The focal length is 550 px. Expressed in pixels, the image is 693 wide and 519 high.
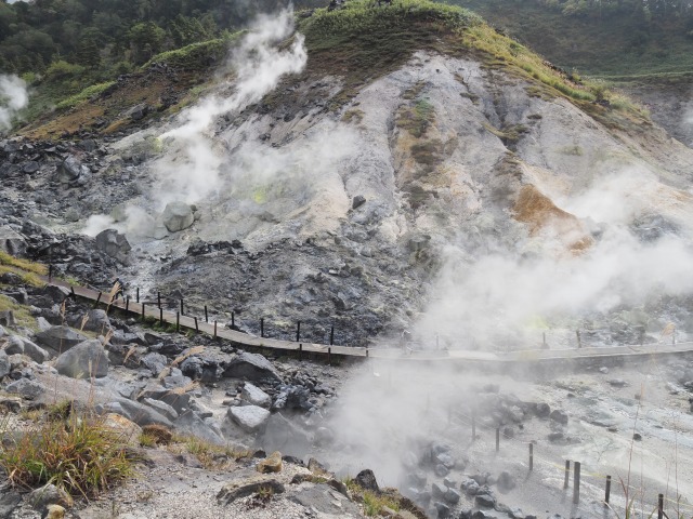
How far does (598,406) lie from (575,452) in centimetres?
316

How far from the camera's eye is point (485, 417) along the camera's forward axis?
14.5m

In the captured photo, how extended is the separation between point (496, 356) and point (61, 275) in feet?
59.0

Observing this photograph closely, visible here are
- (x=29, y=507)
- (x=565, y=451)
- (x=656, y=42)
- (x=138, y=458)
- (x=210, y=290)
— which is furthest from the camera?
(x=656, y=42)

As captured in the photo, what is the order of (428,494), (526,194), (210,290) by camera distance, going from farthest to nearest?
1. (526,194)
2. (210,290)
3. (428,494)

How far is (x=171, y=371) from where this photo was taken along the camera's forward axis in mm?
13977

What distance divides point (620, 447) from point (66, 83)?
7218 centimetres

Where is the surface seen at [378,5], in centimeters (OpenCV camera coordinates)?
(273, -2170, 4672)

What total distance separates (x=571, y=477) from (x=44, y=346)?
12030mm

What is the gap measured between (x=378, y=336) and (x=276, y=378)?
508 cm

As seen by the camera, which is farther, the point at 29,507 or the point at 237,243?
the point at 237,243

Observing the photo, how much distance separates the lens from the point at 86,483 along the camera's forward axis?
201 inches

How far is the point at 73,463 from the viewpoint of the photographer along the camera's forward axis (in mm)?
5008

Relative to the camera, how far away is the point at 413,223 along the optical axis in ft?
86.6

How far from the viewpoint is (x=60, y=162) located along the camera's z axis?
1363 inches

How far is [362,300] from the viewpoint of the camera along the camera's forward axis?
2122cm

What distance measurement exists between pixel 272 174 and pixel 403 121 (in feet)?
28.7

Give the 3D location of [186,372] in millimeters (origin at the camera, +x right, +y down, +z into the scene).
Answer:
(-4412, 3126, 15102)

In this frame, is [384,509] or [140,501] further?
[384,509]

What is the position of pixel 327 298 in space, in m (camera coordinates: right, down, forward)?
(-0.73, 1.53, 21.12)

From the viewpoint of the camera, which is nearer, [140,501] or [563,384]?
[140,501]

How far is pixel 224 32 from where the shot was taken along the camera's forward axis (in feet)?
233

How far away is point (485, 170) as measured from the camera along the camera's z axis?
29.8 m
